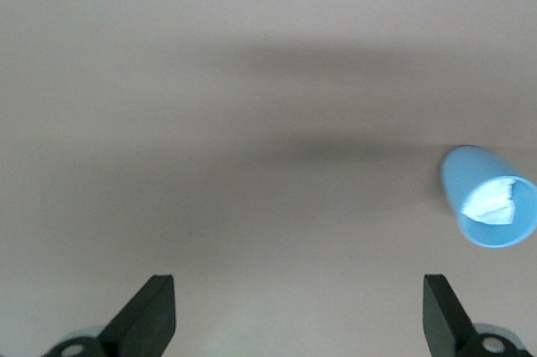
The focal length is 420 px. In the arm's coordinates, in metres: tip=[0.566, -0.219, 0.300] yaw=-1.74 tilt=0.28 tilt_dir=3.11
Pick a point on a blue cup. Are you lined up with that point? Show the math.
Blue cup: at (470, 165)
Where the gripper would land: (304, 79)
Gap right in the image ≈ 0.166 m
Gap up in the image ≈ -0.081 m
Image right, in the arm's axes = (cos(yaw), sin(yaw)) = (cos(-1.74), sin(-1.74)) = (-0.168, -0.986)
Image up, in the arm's axes = (-sin(yaw), cos(yaw)) = (0.986, -0.168)
Move = gap right * image right + gap up * image up = 0.166 * (-0.168, -0.986) + (-0.081) * (0.986, -0.168) = (-0.108, -0.150) m
Target = tip + move = (0.566, -0.219) + (-0.108, -0.150) = (0.458, -0.369) m
Length of the move = sqrt((-0.108)^2 + (-0.150)^2) = 0.185 m
Lined up (within 0.02 m)? 0.185 >= 0.02, so no
